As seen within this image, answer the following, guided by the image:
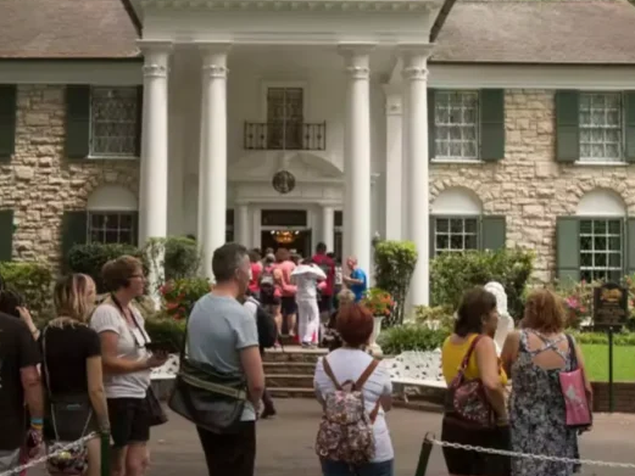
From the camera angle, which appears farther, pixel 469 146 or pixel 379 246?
pixel 469 146

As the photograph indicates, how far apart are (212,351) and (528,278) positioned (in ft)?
51.2

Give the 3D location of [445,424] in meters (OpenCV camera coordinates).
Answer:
(0.73, 1.06, 5.70)

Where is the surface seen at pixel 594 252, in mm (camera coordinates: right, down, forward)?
(6228, 331, 22631)

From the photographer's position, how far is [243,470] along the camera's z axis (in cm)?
521

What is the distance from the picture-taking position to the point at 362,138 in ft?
64.1

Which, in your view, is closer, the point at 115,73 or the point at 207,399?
the point at 207,399

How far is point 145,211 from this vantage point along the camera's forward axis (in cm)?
1992

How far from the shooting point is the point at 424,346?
48.6 feet

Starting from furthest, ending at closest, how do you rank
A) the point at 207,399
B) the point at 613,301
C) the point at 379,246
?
the point at 379,246
the point at 613,301
the point at 207,399

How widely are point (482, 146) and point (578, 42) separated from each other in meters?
3.79

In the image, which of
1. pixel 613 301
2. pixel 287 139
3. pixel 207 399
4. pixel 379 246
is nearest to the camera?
pixel 207 399

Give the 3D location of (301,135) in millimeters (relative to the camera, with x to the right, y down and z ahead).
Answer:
(-356, -2285, 22280)

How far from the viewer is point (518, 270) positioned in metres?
19.0

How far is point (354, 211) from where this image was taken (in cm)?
1928

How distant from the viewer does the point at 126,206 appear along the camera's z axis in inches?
882

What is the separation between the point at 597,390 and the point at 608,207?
1076 centimetres

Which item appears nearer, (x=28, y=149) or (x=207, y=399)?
(x=207, y=399)

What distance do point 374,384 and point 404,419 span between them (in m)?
7.06

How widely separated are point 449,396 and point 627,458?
184 inches

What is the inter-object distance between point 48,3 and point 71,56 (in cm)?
476

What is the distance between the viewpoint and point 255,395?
5179 millimetres

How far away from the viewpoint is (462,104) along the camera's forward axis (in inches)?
901
